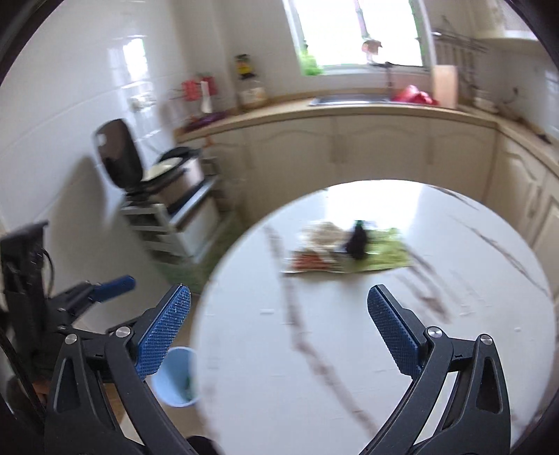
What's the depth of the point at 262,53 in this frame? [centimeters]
105 cm
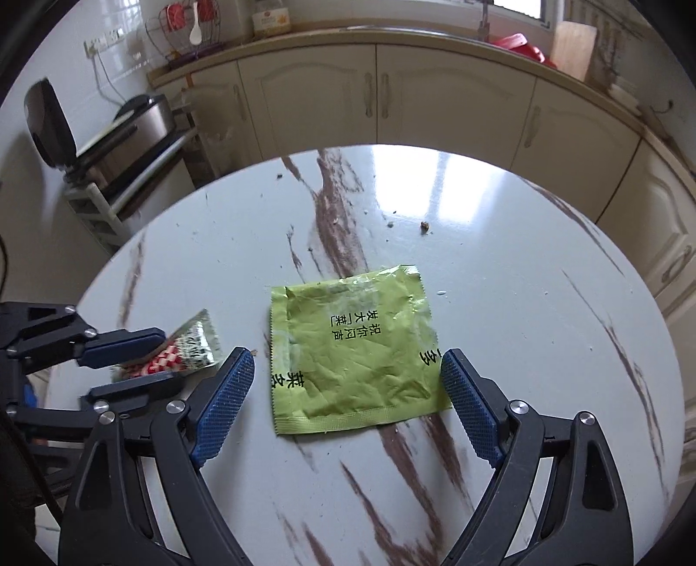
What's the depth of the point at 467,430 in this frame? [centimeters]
8 cm
